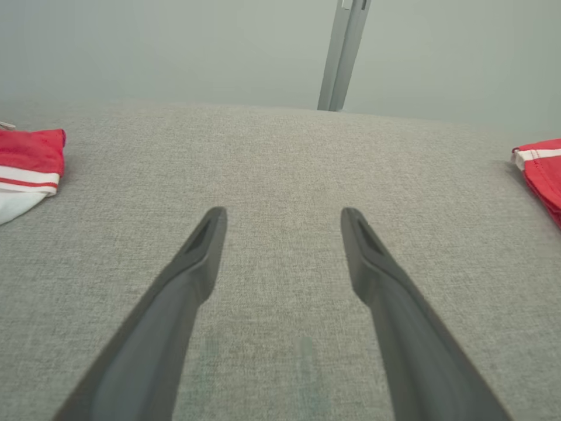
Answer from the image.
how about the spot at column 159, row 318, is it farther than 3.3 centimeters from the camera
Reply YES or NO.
YES.
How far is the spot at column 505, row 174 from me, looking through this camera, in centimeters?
29.8 centimeters.
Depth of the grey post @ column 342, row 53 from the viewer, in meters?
0.655 meters.
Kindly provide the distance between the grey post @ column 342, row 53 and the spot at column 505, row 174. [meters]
0.495 meters.
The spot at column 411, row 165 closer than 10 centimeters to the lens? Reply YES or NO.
NO.
